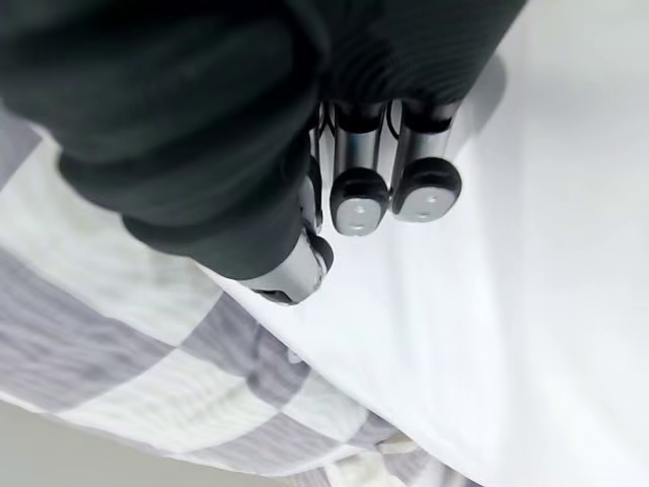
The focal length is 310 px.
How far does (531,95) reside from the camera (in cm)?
12.9

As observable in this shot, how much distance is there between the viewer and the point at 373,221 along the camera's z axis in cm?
11.2

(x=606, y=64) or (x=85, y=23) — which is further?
(x=606, y=64)

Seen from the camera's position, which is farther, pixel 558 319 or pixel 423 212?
pixel 558 319

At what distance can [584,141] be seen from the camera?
0.139 meters

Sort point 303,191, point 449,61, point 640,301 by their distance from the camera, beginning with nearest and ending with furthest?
point 449,61, point 303,191, point 640,301

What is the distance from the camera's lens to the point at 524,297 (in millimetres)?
192

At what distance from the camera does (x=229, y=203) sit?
62 millimetres

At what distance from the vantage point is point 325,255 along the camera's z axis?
117 millimetres

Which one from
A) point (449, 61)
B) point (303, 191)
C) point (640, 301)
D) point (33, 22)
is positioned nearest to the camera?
point (33, 22)

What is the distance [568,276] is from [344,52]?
195 millimetres

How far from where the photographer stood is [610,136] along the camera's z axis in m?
0.135

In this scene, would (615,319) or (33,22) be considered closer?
(33,22)

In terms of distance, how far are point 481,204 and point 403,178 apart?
0.084m

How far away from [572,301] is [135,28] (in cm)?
24.3

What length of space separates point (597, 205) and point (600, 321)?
0.084 meters

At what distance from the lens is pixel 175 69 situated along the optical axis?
0.139 ft

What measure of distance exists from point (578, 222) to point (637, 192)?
2.7 cm

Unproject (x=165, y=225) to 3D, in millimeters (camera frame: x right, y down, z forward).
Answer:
(-32, -6, 64)

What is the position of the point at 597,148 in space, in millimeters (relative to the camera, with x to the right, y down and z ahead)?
(129, -49, 139)

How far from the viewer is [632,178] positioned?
145mm

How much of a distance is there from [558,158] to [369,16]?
5.46 inches

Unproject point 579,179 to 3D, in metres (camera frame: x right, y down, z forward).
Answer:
(0.129, -0.038, 0.150)
